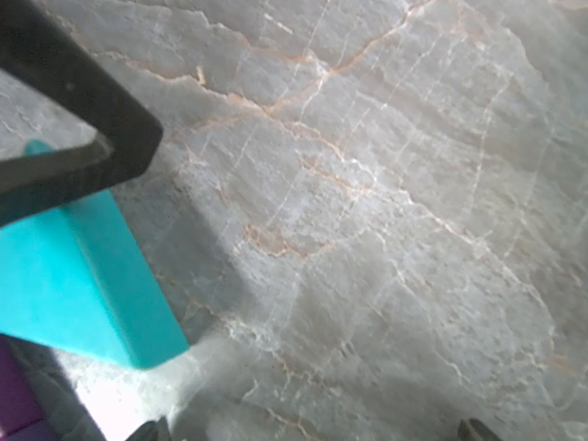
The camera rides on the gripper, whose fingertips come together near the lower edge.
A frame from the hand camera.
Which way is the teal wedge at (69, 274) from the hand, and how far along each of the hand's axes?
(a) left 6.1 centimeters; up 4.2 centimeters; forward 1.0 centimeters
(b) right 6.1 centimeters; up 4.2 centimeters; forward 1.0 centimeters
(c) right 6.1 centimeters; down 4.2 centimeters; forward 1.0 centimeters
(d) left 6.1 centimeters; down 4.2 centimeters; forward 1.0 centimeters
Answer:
(a) left 6.1 centimeters; up 4.2 centimeters; forward 1.0 centimeters
